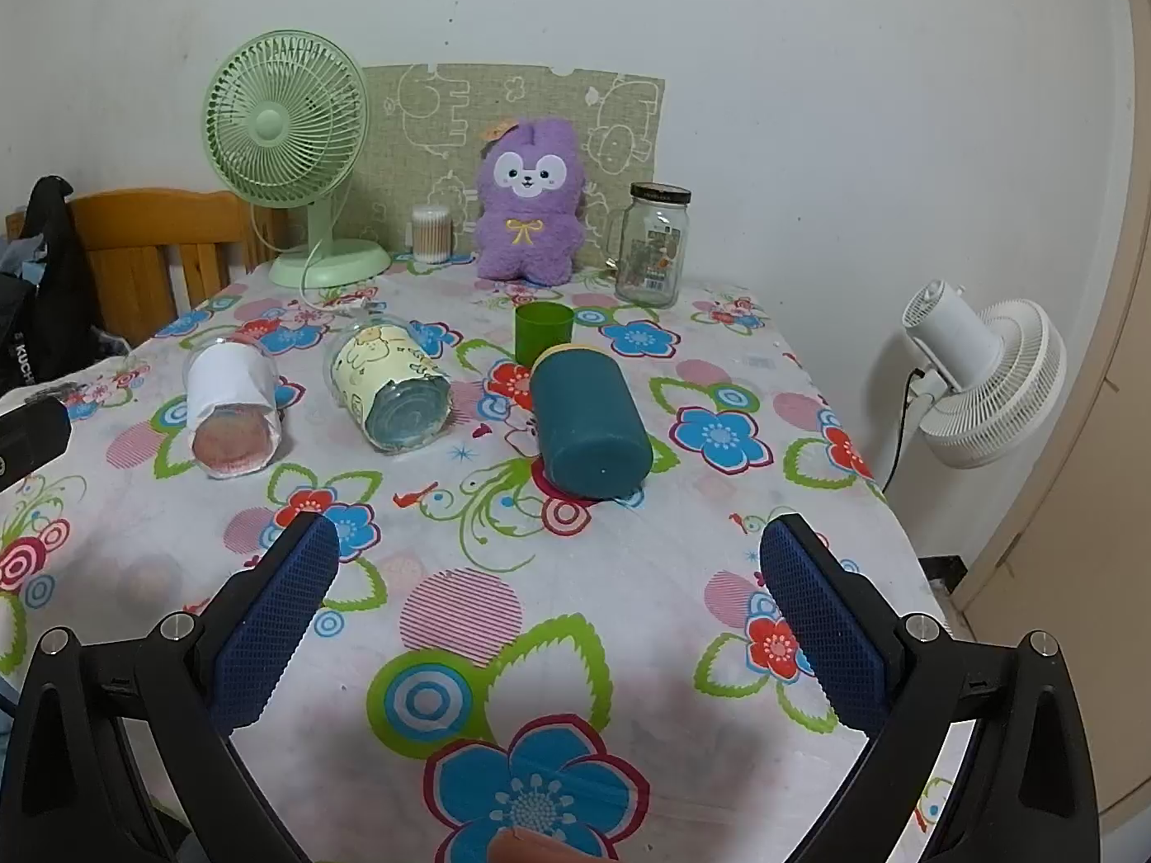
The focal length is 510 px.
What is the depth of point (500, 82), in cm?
61.3
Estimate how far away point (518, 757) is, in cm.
15.9
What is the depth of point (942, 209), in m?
0.616
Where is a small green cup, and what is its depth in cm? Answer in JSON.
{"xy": [544, 325], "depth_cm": 42.5}
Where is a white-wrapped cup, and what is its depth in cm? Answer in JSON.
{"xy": [233, 426], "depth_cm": 27.1}
